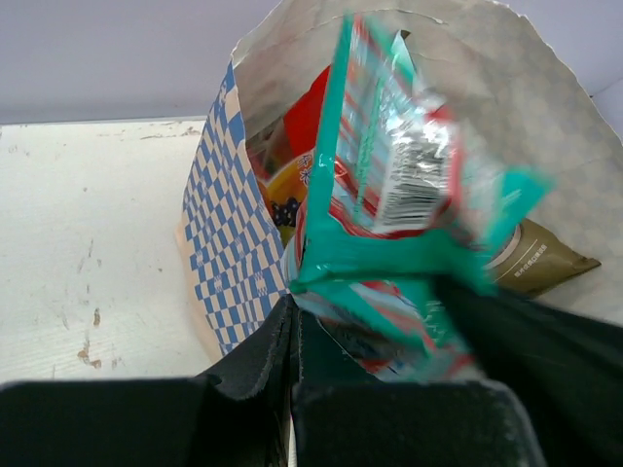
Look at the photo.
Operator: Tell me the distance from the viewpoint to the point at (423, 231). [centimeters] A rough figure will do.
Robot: 11 centimeters
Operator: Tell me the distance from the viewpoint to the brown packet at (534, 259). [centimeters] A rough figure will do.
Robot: 27 centimeters
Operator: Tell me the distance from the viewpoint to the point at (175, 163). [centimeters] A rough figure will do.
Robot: 41 centimeters
